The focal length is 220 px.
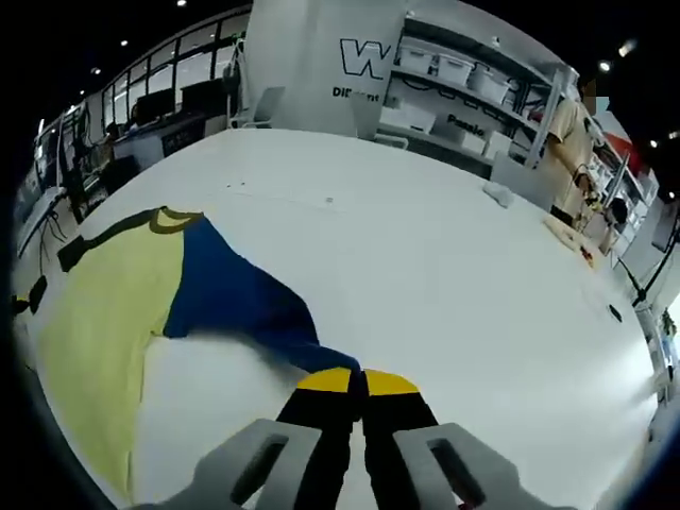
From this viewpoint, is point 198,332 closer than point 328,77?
Yes

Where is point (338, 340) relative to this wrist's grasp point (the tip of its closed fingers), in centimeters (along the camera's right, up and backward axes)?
(-2.5, -2.1, -9.2)

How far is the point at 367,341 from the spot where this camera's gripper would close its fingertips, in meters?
0.10

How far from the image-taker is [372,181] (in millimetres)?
514

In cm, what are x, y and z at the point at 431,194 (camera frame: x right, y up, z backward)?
(20.3, 18.2, -52.5)

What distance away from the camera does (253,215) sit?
345mm

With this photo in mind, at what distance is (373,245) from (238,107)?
248.2cm

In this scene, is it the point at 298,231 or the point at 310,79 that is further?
the point at 310,79

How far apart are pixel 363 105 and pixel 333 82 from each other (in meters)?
1.07

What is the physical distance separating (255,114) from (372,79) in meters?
1.25

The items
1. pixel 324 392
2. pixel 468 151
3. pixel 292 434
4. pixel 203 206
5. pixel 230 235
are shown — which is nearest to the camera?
pixel 292 434

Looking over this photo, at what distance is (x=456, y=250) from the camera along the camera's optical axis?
1.218 feet

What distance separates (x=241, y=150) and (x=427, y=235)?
61.6cm

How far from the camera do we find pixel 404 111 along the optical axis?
62.83 inches

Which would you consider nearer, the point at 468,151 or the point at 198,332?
the point at 198,332

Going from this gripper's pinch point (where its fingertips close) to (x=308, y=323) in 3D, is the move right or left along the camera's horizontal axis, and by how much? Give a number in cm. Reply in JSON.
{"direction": "left", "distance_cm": 5.2}

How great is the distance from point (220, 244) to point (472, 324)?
1.191ft

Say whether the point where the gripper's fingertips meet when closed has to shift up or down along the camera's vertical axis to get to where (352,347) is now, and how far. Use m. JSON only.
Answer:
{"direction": "down", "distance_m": 0.028}

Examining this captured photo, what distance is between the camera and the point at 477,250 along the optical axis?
0.39 m

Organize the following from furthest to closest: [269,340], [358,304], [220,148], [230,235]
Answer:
1. [220,148]
2. [230,235]
3. [358,304]
4. [269,340]

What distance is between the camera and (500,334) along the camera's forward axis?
25.3cm

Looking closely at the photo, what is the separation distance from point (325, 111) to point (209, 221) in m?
2.37

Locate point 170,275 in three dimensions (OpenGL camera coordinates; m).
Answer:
(-0.240, -0.012, -0.224)

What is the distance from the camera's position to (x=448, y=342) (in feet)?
0.78

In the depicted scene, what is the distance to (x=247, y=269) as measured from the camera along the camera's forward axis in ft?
0.82

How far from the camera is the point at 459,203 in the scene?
1.729ft

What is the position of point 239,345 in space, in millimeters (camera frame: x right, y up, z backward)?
(-112, -80, -194)
